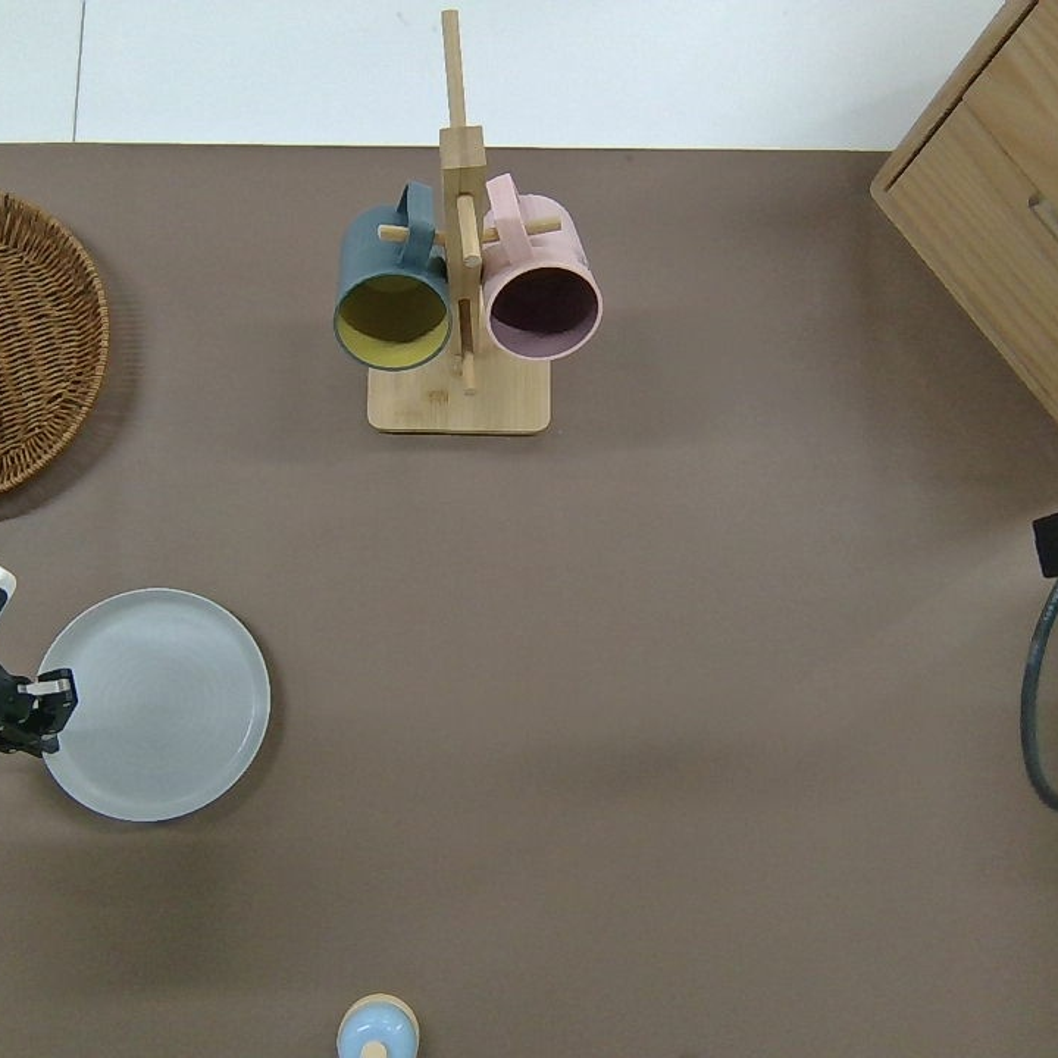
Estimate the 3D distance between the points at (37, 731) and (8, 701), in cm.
8.1
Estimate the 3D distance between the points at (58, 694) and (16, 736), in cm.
4.7
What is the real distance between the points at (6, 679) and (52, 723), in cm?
7.5
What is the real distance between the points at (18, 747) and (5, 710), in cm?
9.5
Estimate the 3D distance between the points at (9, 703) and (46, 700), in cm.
4.4
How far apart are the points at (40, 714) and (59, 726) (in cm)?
1.7
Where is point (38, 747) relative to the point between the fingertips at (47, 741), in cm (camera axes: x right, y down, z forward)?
0.6, -0.2, -2.9
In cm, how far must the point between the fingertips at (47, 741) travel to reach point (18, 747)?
4.7
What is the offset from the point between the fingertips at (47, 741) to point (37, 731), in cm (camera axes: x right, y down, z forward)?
1.4, -1.8, -4.9
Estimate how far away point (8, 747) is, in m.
0.759
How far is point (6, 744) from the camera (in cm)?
75.4
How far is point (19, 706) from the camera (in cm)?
71.1
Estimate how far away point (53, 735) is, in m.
0.789
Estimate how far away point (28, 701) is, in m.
0.712
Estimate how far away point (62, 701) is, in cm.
72.9
